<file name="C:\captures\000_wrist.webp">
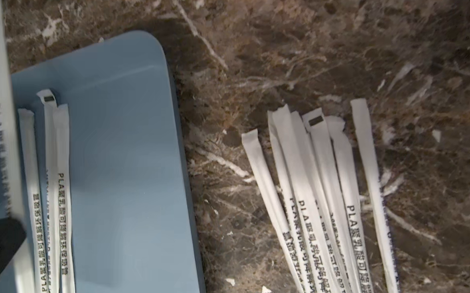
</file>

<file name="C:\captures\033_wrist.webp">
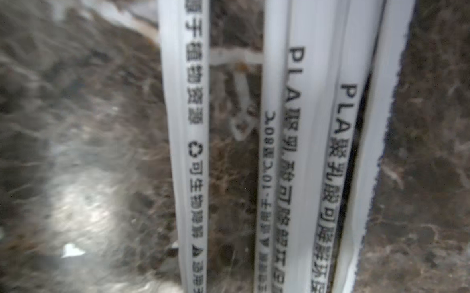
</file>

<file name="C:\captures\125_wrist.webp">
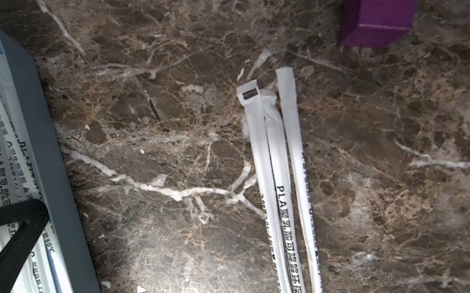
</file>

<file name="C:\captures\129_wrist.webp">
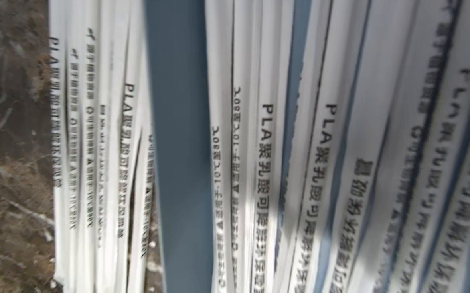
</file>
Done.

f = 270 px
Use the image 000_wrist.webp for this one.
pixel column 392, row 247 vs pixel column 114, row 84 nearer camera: Pixel column 392, row 247
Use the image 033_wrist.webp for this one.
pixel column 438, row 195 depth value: 0.116 m
